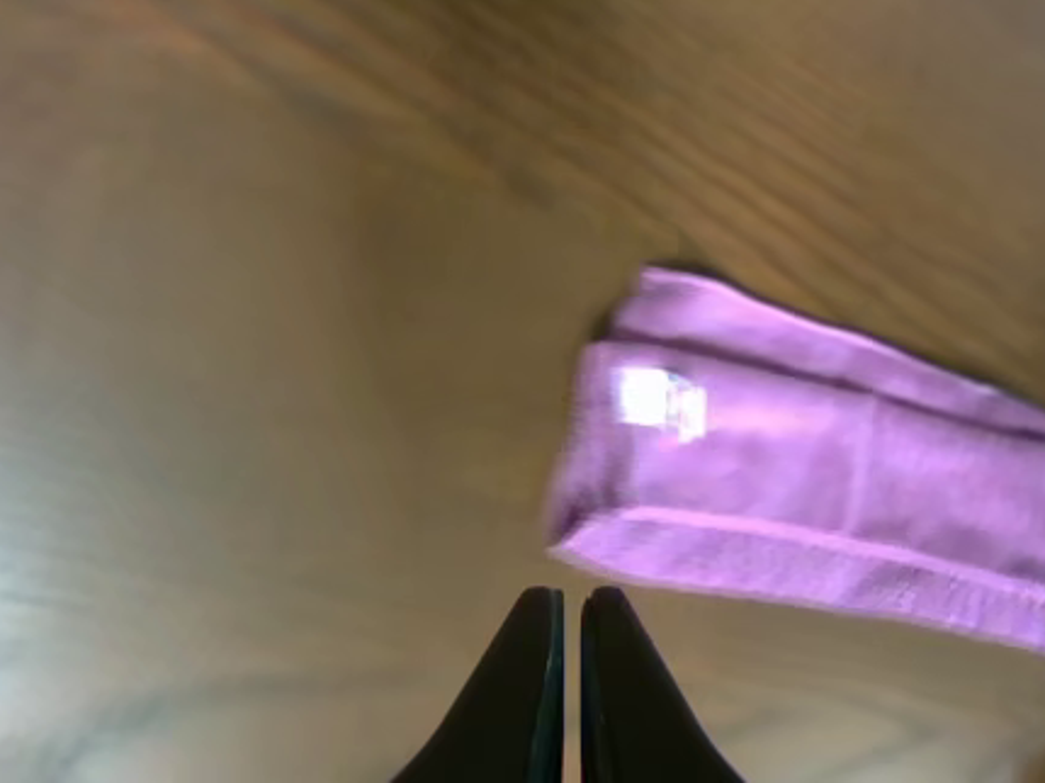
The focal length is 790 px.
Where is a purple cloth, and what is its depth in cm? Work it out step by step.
Pixel: (800, 470)
Endpoints: (858, 613), (915, 361)
Size in the image = √((915 − 858)² + (613 − 361)²) = 258 px
True size ≈ 12.7 cm
Depth = focal length × true size ÷ size in the image = 790 × 12.7 ÷ 258 = 38.9 cm
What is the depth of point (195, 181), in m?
0.247
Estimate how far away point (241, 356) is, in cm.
25.5
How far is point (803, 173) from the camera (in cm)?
36.0
